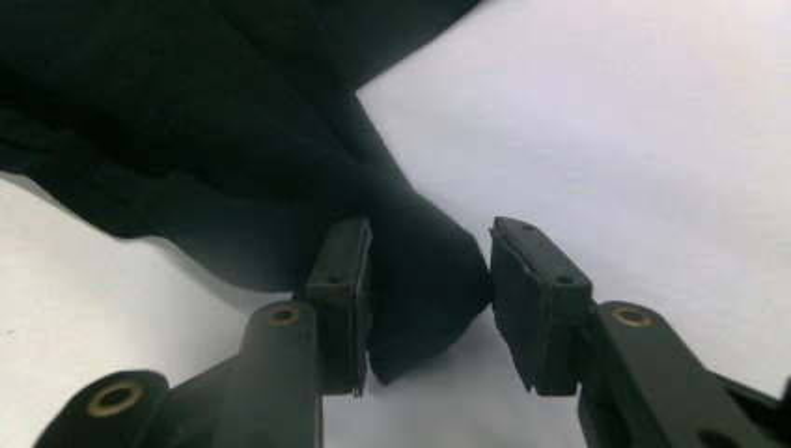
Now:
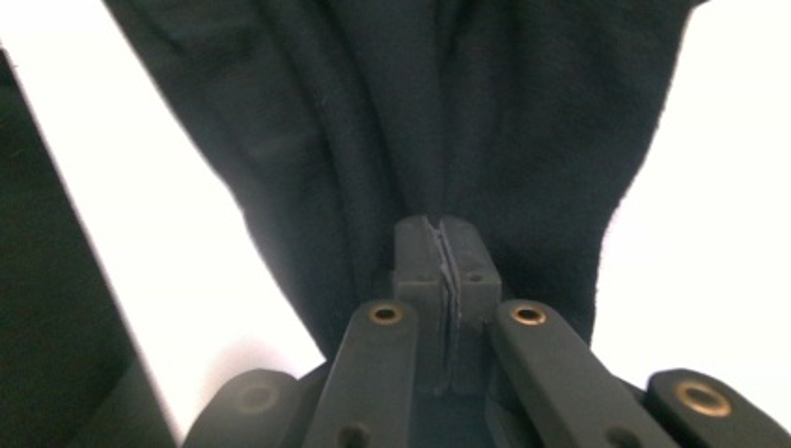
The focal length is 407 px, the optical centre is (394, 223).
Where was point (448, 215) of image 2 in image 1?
moved
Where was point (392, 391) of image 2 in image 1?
on the gripper
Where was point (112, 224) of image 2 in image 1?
out of view
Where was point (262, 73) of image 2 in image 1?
out of view
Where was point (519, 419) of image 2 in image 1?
on the gripper
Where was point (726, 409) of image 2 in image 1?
on the gripper
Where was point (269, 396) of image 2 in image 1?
on the gripper
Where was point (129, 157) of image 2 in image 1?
out of view
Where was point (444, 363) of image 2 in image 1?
moved
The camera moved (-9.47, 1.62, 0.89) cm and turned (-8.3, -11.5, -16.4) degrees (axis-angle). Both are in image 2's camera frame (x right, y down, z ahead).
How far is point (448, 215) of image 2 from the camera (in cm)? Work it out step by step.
Same point in image 1: it moved, so can't triangulate
Estimated depth ~ 11.8 cm
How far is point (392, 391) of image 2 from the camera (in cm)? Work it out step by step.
Same point in image 1: it moves with the camera, so can't triangulate
Estimated depth ~ 5.3 cm
